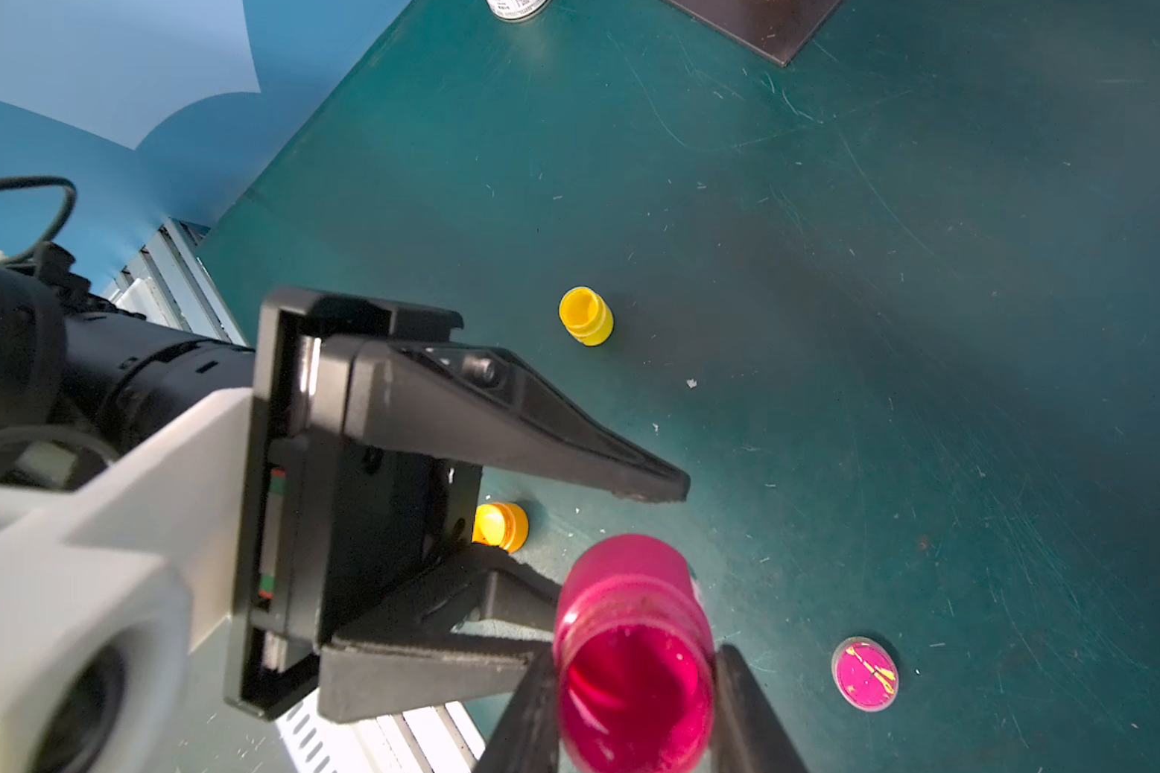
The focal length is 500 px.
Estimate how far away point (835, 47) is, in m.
0.387
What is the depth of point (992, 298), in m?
0.319
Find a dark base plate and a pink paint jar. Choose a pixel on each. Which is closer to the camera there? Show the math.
Dark base plate: at (770, 15), depth ≈ 40.4 cm
Pink paint jar: at (632, 623), depth ≈ 8.6 cm
Compare the depths: 8.6 < 40.4
Closer to the camera: pink paint jar
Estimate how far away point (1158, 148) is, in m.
0.314
